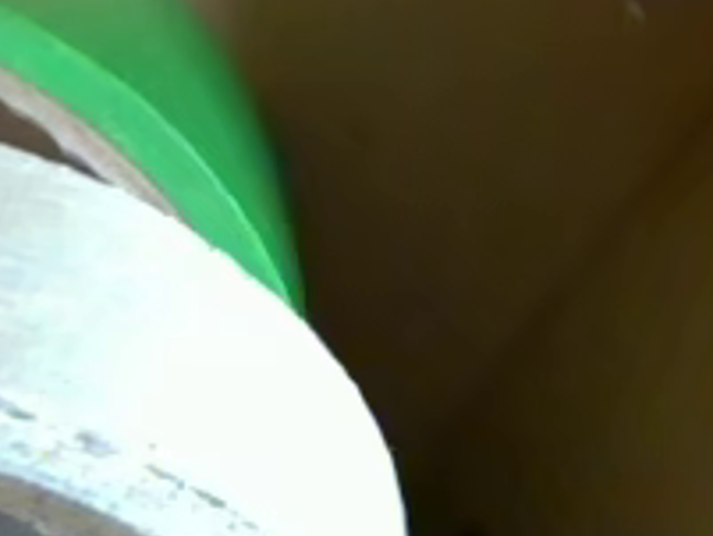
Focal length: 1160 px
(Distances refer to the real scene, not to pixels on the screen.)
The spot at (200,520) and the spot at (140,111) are 0.036 metres apart.
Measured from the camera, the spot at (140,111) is 0.089 metres away.
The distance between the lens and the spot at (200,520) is 0.066 metres.
